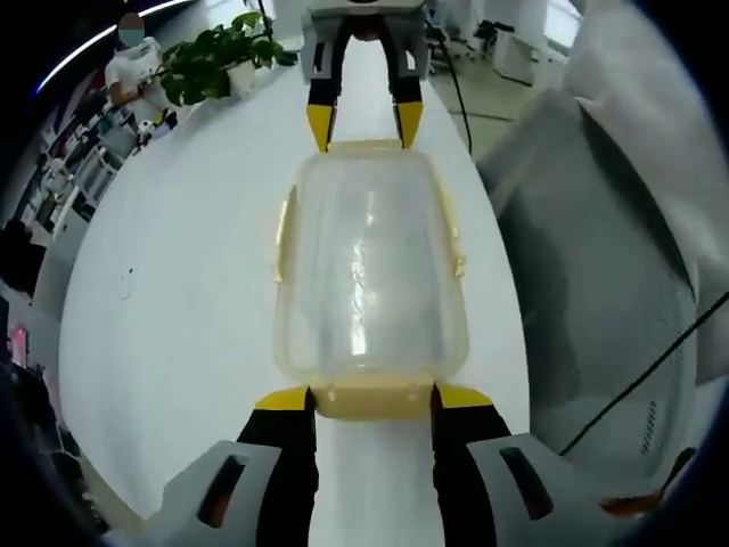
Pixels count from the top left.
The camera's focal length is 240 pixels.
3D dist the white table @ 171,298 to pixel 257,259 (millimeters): 152
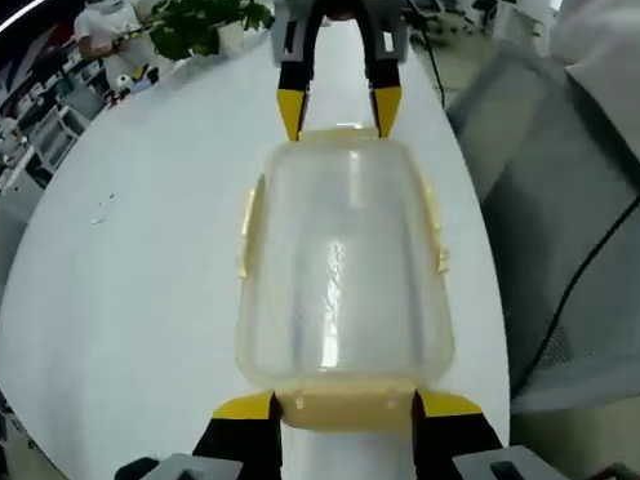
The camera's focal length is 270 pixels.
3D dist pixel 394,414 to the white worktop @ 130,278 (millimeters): 352
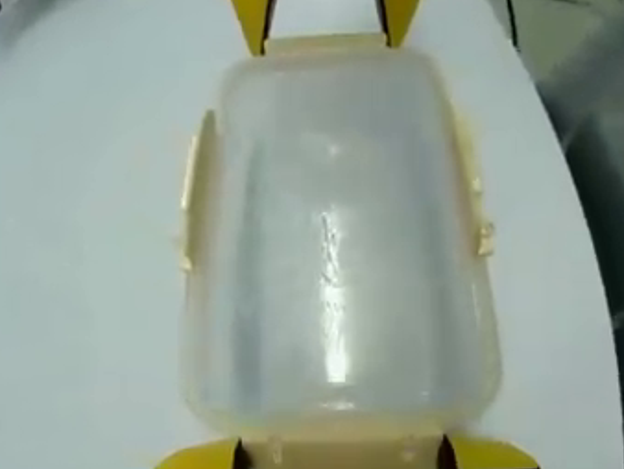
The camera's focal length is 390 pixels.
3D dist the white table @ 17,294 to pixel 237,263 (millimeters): 179
